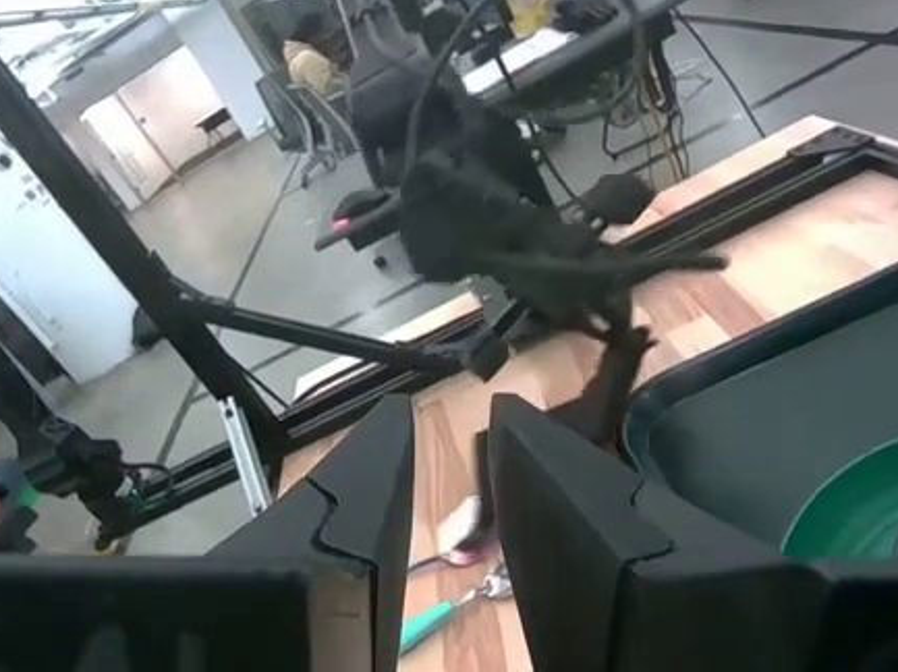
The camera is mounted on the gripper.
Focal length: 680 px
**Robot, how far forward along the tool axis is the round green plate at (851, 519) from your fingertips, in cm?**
22cm

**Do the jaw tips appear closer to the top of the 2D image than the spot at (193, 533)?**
yes

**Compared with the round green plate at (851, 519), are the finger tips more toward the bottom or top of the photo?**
top

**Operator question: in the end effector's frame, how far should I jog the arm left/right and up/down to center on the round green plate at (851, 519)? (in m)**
right: 0.26m and down: 0.19m

